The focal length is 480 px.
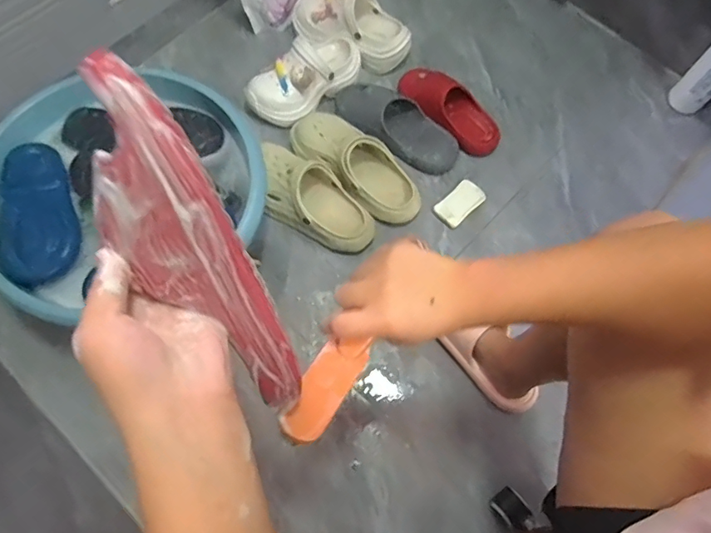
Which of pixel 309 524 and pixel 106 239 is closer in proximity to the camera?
pixel 106 239

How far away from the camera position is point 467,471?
2.639ft

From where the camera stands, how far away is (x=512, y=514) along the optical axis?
73.1 cm

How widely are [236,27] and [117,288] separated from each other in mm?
1072

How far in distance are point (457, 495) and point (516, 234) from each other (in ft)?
1.647

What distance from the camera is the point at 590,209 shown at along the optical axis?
97.4 cm

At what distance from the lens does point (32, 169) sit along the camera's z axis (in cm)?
79.5

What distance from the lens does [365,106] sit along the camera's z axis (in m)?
1.034

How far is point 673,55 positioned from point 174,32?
1.157 metres

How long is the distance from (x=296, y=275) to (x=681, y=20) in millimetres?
1006

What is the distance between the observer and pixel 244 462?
10.04 inches

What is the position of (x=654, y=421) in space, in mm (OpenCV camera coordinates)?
(257, 135, 407)

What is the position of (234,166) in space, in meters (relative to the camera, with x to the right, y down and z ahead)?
(-0.214, -0.174, 0.877)

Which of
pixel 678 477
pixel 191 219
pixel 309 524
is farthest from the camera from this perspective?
pixel 309 524

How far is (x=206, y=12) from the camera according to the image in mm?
1124

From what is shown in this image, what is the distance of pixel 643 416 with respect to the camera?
0.412 meters

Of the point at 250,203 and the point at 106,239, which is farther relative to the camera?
the point at 250,203

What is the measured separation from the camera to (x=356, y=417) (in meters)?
0.828

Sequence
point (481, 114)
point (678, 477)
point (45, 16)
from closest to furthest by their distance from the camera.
point (678, 477) → point (45, 16) → point (481, 114)

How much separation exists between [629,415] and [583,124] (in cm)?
80.8

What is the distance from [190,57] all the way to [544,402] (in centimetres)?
102.2

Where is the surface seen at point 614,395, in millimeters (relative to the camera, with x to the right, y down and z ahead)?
(235, 117, 430)

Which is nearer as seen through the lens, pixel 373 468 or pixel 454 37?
pixel 373 468
